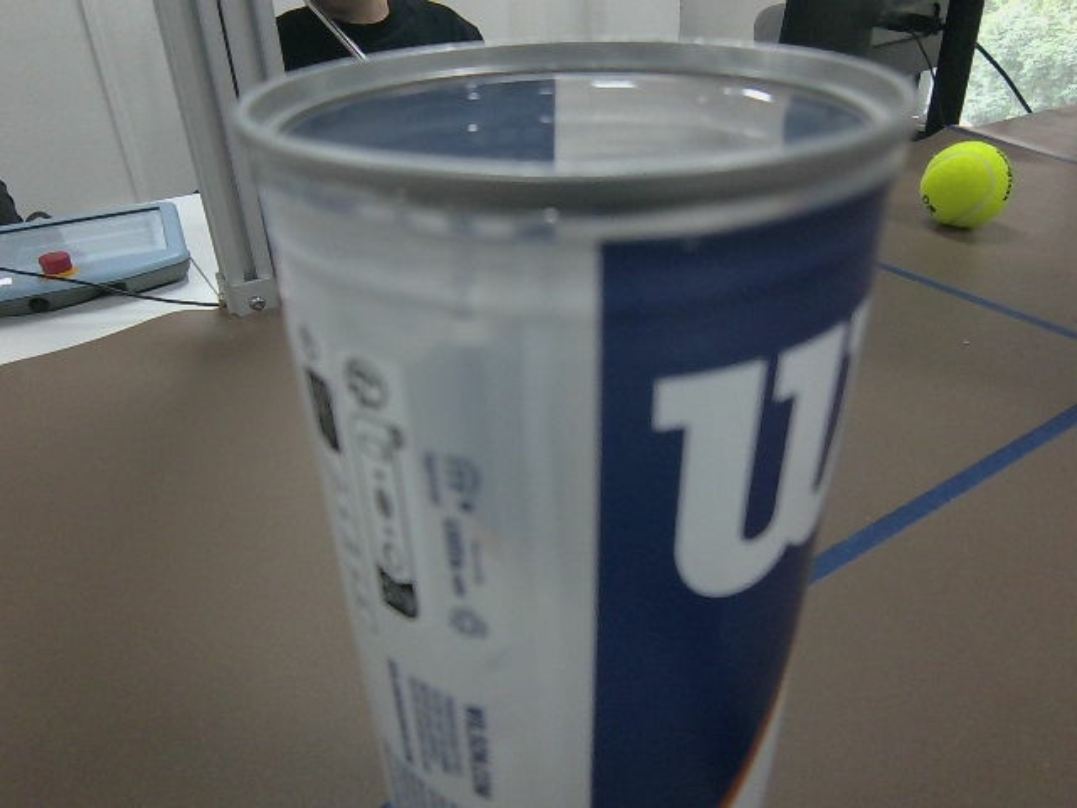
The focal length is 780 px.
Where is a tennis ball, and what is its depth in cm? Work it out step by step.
Position in the image: (966, 184)
Endpoints: (966, 142), (966, 228)
Span in pixels = 228 - 142 = 86 px
Actual span ≈ 6.8 cm
Depth = focal length × actual span / span in pixels = 780 × 6.8 / 86 = 61.7 cm
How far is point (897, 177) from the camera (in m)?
0.762
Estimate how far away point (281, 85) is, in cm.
10.5
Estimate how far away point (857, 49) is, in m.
0.978
